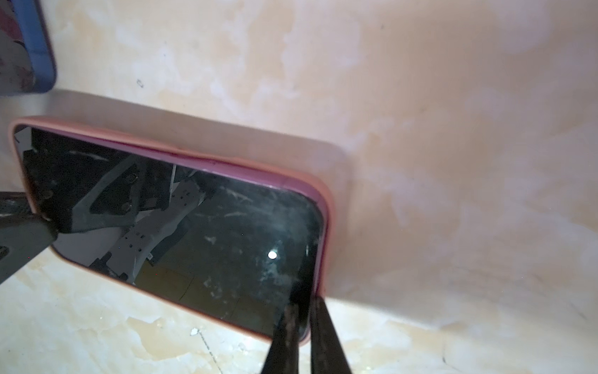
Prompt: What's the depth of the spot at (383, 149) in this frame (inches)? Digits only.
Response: 2.9

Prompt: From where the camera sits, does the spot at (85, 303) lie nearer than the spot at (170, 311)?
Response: No

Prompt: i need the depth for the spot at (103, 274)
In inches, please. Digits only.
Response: 4.7

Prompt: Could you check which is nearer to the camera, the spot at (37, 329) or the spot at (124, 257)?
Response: spot at (124, 257)

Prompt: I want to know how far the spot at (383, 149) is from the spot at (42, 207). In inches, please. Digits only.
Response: 6.1

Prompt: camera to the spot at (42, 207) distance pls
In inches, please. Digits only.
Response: 4.5

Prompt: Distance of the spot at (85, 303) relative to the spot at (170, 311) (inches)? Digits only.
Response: 2.6

